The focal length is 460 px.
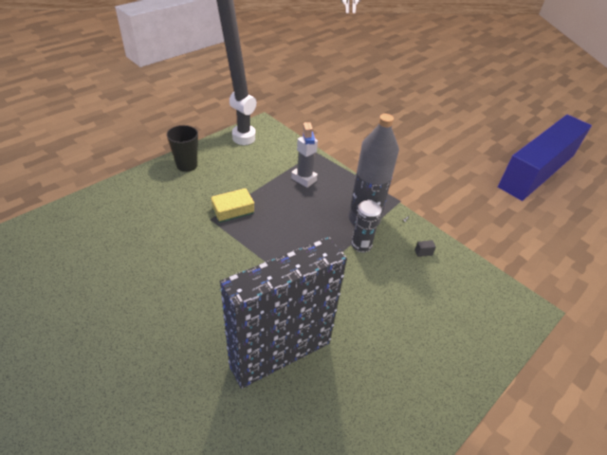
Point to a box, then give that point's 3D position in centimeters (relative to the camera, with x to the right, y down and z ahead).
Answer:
(282, 309), at (-3.5, 13.6, 75.8)

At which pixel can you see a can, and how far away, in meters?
[365, 226], 1.072 meters

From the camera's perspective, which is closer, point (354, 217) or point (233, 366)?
point (233, 366)

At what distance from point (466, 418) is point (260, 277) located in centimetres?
49.2

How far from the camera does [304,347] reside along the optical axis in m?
0.90

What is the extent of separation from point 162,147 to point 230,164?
4.804 feet

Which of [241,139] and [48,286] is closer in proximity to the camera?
[48,286]

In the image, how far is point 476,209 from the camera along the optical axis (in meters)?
2.45

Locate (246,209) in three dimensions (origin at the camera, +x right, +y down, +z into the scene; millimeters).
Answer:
(-150, -46, 1193)

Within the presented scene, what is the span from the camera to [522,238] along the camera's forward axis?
7.607 feet

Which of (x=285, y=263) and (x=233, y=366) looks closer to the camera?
(x=285, y=263)

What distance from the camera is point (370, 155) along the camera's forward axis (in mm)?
1043

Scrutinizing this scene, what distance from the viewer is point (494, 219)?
94.72 inches

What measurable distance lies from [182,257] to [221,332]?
0.766 ft

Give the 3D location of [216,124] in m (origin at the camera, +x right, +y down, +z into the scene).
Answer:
(-0.544, -0.645, 2.861)

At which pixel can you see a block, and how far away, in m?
(425, 248), 1.124 m

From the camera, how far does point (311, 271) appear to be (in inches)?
28.95

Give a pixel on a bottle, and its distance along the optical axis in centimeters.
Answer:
[375,167], 105.7 centimeters

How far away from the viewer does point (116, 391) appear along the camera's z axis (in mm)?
858

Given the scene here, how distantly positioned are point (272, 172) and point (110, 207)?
453 mm

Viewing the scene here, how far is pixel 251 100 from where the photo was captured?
1.34 metres
